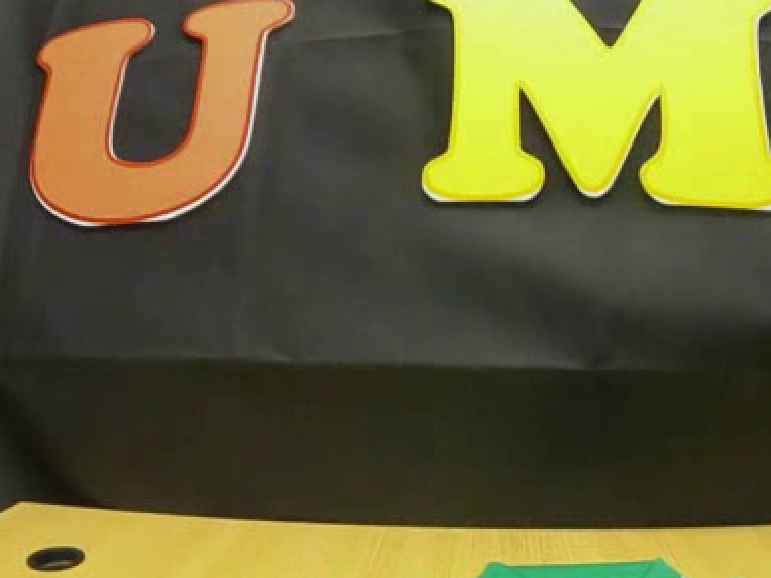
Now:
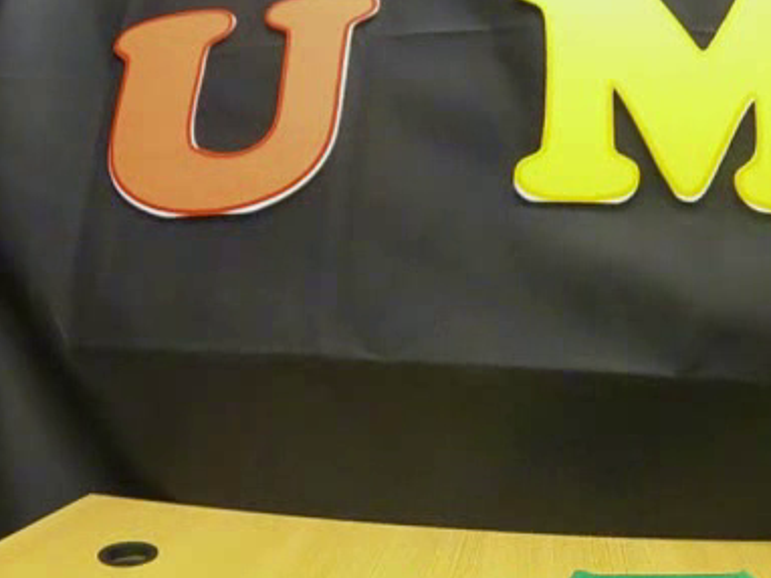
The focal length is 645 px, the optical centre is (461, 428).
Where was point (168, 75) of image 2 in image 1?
[88, 85]
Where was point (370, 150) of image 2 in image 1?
[282, 155]
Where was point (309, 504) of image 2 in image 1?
[230, 504]
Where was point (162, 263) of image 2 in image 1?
[82, 272]
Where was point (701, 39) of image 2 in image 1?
[608, 36]
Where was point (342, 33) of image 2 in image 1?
[257, 40]
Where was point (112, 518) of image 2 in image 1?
[40, 524]
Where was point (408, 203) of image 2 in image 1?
[317, 205]
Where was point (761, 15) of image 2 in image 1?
[670, 10]
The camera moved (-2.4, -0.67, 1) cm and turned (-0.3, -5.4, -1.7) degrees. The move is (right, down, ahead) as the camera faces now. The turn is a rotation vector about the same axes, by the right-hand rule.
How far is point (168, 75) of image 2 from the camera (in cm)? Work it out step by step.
In image 1: (88, 85)
Lens distortion: too large to triangulate
Depth ~ 51.8 cm
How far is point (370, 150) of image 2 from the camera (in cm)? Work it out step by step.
In image 1: (282, 155)
Lens distortion: too large to triangulate
Depth ~ 50.9 cm
